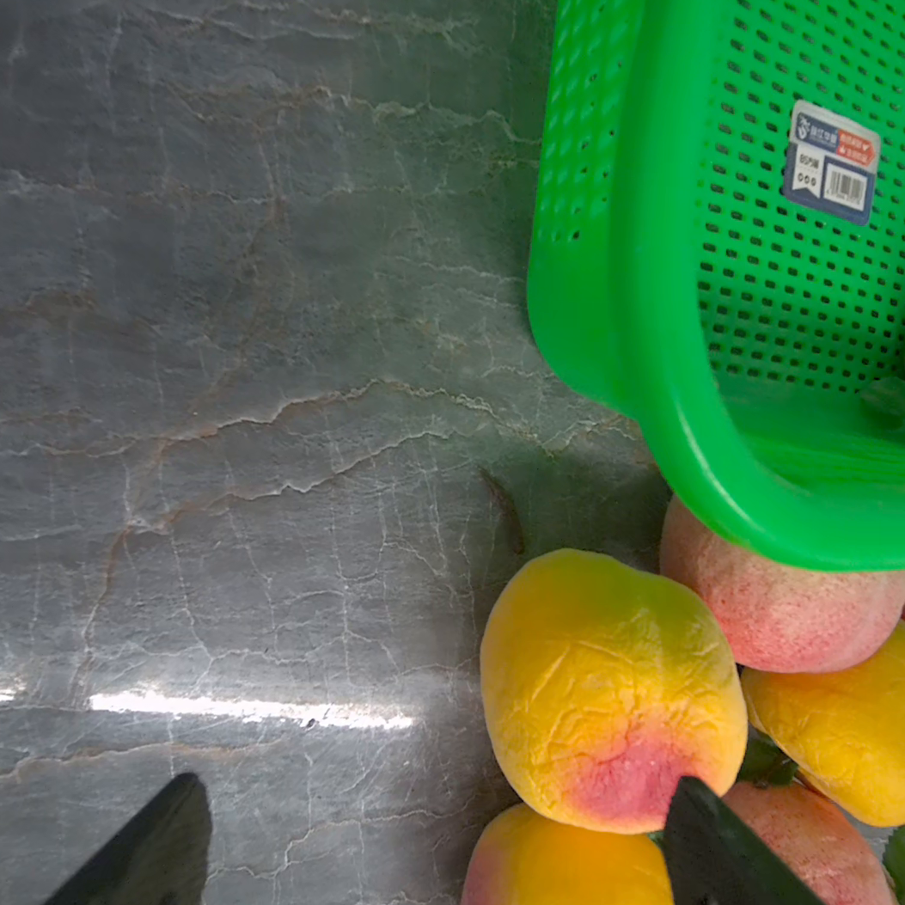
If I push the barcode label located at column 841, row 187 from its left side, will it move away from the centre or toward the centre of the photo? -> Away from the centre.
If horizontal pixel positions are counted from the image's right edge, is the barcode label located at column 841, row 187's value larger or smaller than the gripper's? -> Smaller.
